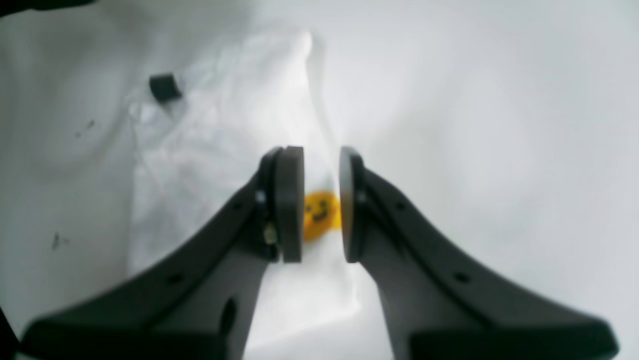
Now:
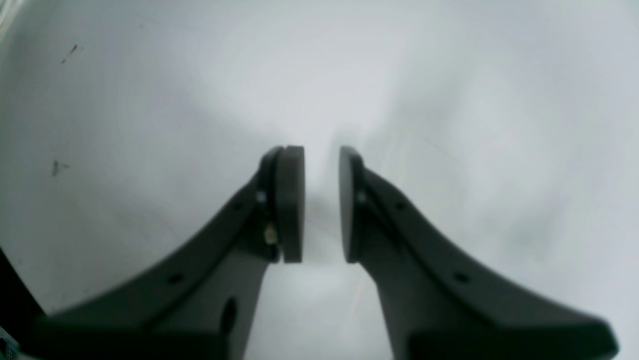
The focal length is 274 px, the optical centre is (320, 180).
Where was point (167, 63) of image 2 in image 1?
[176, 149]
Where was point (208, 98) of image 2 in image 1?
[212, 188]
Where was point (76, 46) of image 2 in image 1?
[92, 121]
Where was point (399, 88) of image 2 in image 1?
hidden
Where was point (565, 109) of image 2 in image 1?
[539, 235]
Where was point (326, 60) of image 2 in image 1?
[324, 164]
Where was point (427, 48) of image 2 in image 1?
[416, 163]
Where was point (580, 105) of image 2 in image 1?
[553, 233]
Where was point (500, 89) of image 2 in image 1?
[481, 210]
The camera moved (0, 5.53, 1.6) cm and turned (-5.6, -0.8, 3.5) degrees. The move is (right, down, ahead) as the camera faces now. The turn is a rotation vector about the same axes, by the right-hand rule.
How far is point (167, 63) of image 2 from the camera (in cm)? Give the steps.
In image 1: (176, 149)
Lens distortion: small
Corrected for the turn = (176, 149) rotated by (5.6, 0.8, -3.5) degrees = (176, 131)
Shift in y = 131 - 63 = 68 px
Pixels from centre = 131 - 180 = -49 px
Depth = (focal length * move down - pixels from centre * move ahead) / shift = (274 * 5.53 - (-49) * 1.6) / 68 = (1515.22 - (-78.4)) / 68 = 1593.62 / 68 = 23.4 cm
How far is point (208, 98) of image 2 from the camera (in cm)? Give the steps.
In image 1: (212, 188)
Lens distortion: small
Corrected for the turn = (212, 188) rotated by (5.6, 0.8, -3.5) degrees = (216, 168)
Shift in y = 168 - 98 = 70 px
Pixels from centre = 168 - 180 = -12 px
Depth = (focal length * move down - pixels from centre * move ahead) / shift = (274 * 5.53 - (-12) * 1.6) / 70 = (1515.22 - (-19.2)) / 70 = 1534.42 / 70 = 21.9 cm
